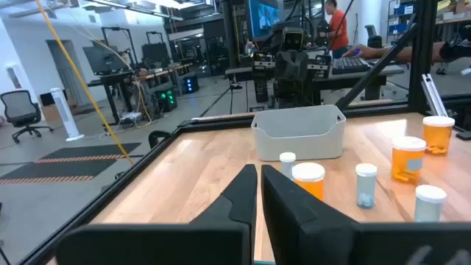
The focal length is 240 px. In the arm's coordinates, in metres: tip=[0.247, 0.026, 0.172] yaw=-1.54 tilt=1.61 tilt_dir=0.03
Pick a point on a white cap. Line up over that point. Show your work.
White cap: at (429, 193)
Going straight down, the gripper lands: below the image
Error right in the image ≈ 0.185 m
Error up in the image ≈ 0.132 m
Image right, in the arm's axes = (cos(yaw), sin(yaw)) = (cos(-1.54), sin(-1.54)) = (0.031, -1.000)
Image up, in the arm's axes = (-sin(yaw), cos(yaw)) = (1.000, 0.031)
Move = error right × image right + error up × image up = 0.185 × (0.031, -1.000) + 0.132 × (1.000, 0.031) = (0.138, -0.181) m
Target = tip + move = (0.247, 0.026) + (0.138, -0.181) = (0.385, -0.155) m
Length of the move = √(0.138² + (-0.181)²) = 0.228 m
Lined up to begin with (within 0.02 m)? 0.228 ≥ 0.02, so no
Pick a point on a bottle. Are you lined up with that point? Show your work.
Bottle: at (366, 169)
Going straight down, the gripper lands: below the image
Error right in the image ≈ 0.150 m
Error up in the image ≈ 0.198 m
Image right, in the arm's axes = (cos(yaw), sin(yaw)) = (cos(-1.54), sin(-1.54)) = (0.031, -1.000)
Image up, in the arm's axes = (-sin(yaw), cos(yaw)) = (1.000, 0.031)
Move = error right × image right + error up × image up = 0.150 × (0.031, -1.000) + 0.198 × (1.000, 0.031) = (0.203, -0.144) m
Target = tip + move = (0.247, 0.026) + (0.203, -0.144) = (0.450, -0.118) m
Length of the move = √(0.203² + (-0.144)²) = 0.249 m
Lined up (within 0.02 m)? 0.249 ≥ 0.02, so no
